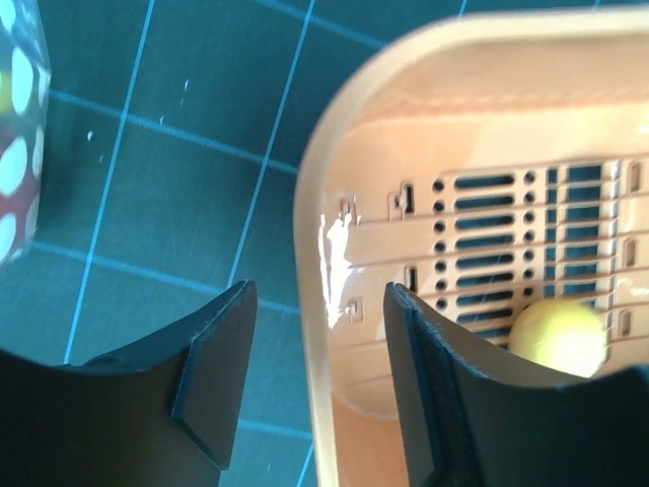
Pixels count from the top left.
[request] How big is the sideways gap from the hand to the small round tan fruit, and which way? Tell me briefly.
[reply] Looks like 17.6cm right.
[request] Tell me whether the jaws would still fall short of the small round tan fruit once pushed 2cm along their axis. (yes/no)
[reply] Yes
